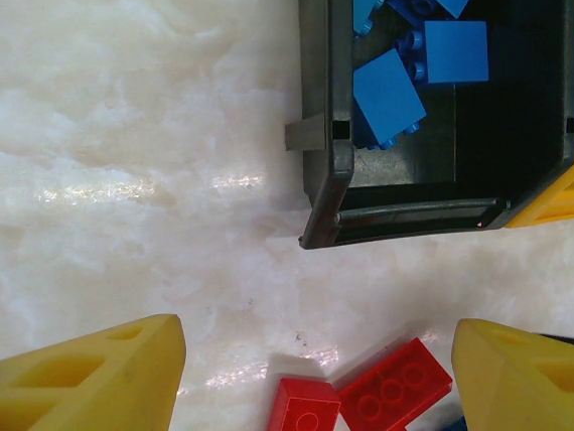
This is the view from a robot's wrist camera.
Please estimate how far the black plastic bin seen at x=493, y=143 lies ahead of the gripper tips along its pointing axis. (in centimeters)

about 14.1 cm

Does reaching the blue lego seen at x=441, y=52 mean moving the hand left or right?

right

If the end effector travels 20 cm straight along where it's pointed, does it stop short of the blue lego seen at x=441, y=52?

no

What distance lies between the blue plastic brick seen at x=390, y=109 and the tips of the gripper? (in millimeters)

about 135 mm

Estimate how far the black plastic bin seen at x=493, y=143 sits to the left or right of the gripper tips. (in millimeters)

97 mm to the right

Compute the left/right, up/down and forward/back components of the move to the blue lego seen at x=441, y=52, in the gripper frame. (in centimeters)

6.4 cm to the right, 4.7 cm up, 14.8 cm forward

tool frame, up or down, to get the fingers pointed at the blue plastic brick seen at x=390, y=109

up

